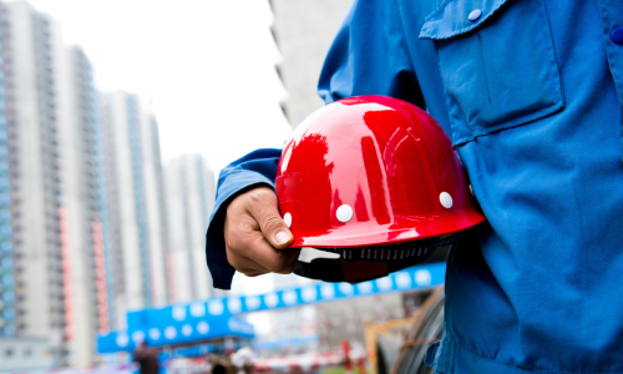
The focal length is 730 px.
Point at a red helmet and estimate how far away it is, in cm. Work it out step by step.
Location: (370, 188)
Edge pixels: (275, 183), (467, 191)
Size in pixels = √((467 - 275)² + (191 - 183)²) = 192 px
True size ≈ 25.0 cm
Depth = focal length · true size / size in pixels = 730 · 25.0 / 192 = 95.1 cm
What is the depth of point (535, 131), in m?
0.914
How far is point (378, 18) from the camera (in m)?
1.010
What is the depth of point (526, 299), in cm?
90.6
